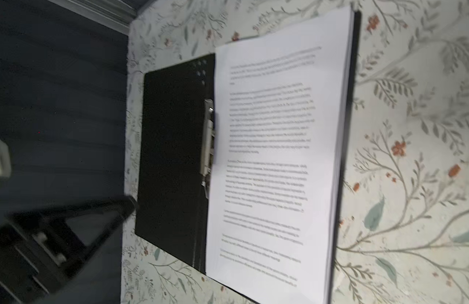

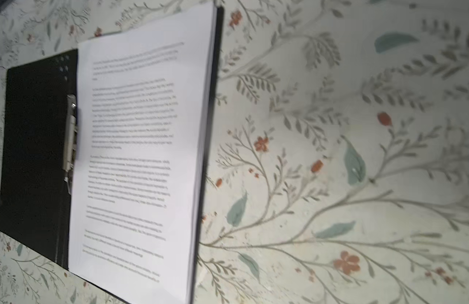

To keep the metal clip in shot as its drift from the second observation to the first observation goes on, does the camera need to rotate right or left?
Right.
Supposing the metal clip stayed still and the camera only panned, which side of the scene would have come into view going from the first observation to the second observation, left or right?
Right.
